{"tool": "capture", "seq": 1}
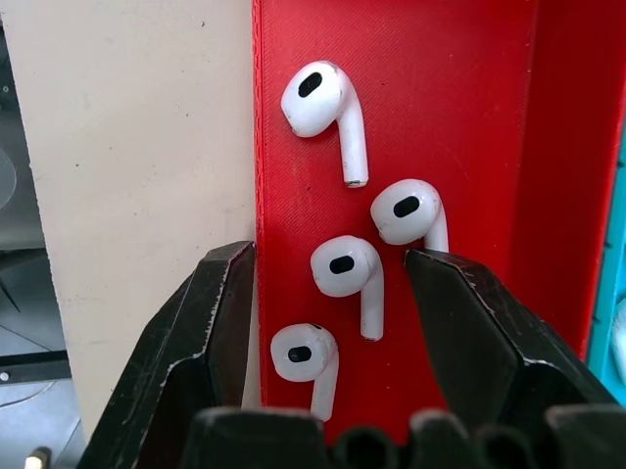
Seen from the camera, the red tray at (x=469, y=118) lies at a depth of 10.8 cm.
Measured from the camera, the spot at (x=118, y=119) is 10.4 cm away.
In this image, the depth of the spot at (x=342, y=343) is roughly 11.4 cm.
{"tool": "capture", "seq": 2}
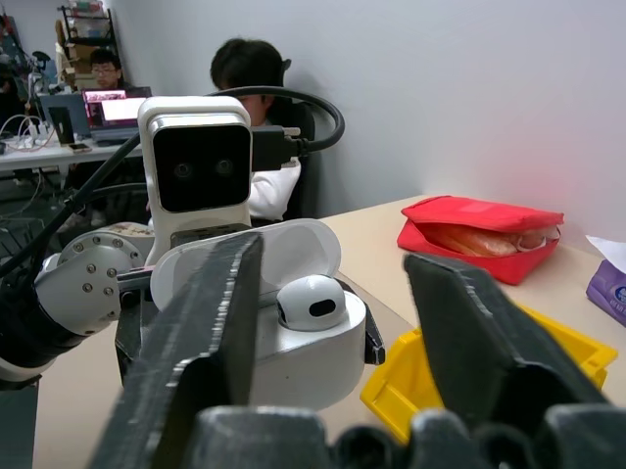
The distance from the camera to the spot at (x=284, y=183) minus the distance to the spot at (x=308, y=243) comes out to 90.8 cm.
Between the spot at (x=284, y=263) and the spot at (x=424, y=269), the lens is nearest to the spot at (x=424, y=269).
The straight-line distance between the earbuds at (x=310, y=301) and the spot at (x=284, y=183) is 94.1 cm.
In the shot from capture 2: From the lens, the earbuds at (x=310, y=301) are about 11.2 cm away.
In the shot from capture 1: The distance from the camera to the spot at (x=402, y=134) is 10.4 cm.
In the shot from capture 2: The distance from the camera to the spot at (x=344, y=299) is 11.6 cm.
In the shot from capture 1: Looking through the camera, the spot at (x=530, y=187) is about 10.8 cm away.
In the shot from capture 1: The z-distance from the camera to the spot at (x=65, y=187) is 10.6 cm.
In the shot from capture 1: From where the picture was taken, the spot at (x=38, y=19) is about 9.9 cm away.
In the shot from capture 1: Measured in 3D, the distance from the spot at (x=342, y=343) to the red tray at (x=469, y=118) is 7.4 cm.
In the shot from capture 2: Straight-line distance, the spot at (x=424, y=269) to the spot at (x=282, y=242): 5.0 cm.
